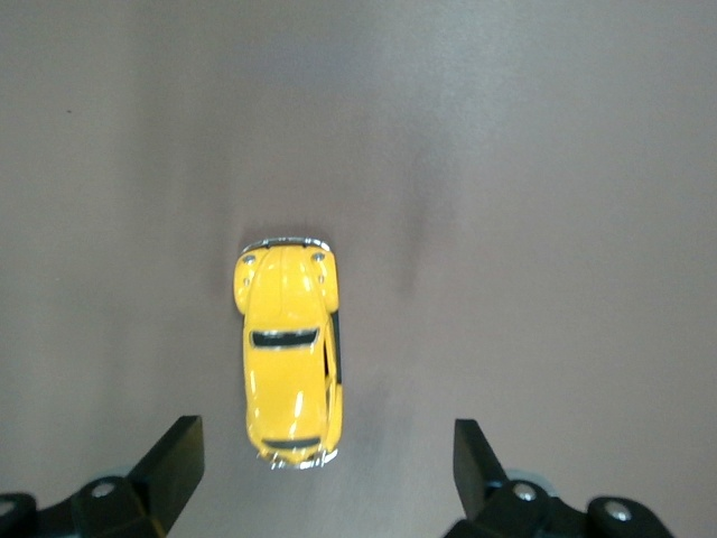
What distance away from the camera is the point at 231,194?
20.4 centimetres

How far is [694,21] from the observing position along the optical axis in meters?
0.20

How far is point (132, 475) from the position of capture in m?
0.12

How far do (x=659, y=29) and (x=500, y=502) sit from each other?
224mm

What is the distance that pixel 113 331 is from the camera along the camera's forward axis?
21.1 cm

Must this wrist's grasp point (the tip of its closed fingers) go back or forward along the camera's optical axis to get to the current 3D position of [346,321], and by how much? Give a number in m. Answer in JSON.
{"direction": "forward", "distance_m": 0.052}

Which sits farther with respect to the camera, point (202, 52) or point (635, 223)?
point (635, 223)

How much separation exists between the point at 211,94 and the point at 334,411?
0.512 feet

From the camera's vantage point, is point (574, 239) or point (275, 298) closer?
point (275, 298)

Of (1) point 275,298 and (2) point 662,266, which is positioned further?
(2) point 662,266

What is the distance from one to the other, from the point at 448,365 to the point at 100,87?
211 millimetres

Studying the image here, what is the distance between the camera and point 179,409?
21.8cm

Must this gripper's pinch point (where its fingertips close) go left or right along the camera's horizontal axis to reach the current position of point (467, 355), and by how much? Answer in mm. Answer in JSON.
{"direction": "right", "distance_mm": 65}

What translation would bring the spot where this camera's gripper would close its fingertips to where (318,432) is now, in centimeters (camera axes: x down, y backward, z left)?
(1.1, -2.7, 0.8)

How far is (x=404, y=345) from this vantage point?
219 mm

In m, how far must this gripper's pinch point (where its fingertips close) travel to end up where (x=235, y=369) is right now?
0.07

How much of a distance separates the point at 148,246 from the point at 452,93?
161 millimetres

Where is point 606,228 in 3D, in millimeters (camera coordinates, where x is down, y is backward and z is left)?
(-21, -214, -122)

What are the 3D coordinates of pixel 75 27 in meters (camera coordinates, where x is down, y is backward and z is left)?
(-0.108, -0.191, 0.127)

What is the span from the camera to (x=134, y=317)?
0.21 m

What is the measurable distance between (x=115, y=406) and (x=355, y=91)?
0.637ft

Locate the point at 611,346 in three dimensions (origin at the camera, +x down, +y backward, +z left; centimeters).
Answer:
(4.0, -22.3, -13.0)

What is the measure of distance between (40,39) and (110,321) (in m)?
0.13

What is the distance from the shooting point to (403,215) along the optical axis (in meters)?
0.21

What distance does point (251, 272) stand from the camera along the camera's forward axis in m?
0.19
